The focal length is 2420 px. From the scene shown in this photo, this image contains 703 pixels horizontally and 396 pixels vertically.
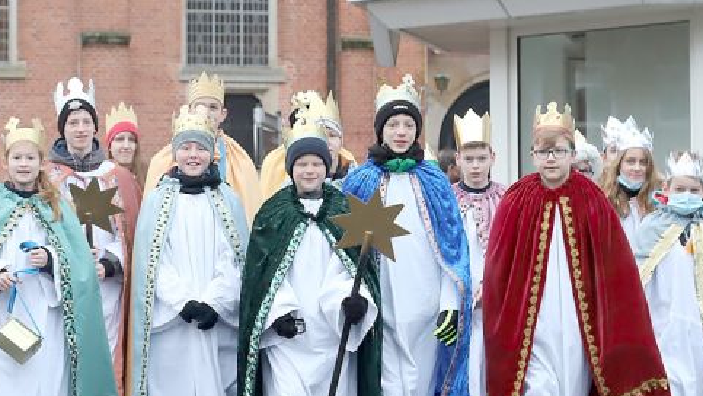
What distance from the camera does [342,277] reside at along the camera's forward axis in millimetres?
11164

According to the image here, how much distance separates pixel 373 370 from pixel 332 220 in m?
0.72

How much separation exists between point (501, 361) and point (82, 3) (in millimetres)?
29143

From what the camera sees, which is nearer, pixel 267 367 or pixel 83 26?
pixel 267 367

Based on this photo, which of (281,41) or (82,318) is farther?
(281,41)

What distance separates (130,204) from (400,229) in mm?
3132

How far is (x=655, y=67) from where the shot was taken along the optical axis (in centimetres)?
1704

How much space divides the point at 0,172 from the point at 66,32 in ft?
11.0

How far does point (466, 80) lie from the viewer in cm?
4069

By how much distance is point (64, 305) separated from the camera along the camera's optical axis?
11.5 m

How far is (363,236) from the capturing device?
435 inches

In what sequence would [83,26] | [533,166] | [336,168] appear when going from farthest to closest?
[83,26], [533,166], [336,168]

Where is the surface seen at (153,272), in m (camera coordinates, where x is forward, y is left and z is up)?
(11.57, 0.95, -0.36)

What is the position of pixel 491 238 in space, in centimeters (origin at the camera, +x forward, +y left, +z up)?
(1183, -68, -19)

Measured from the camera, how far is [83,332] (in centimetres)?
1157

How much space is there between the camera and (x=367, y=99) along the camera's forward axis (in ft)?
134

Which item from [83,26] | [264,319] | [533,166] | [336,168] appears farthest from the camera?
[83,26]

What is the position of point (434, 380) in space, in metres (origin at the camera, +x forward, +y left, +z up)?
(11.88, -0.41, -0.89)

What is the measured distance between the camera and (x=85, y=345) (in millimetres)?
11565

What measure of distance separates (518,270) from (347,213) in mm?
978

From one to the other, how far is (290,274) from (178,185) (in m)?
0.86

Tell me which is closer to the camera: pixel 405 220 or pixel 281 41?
pixel 405 220

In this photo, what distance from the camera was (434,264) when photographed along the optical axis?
1168 cm
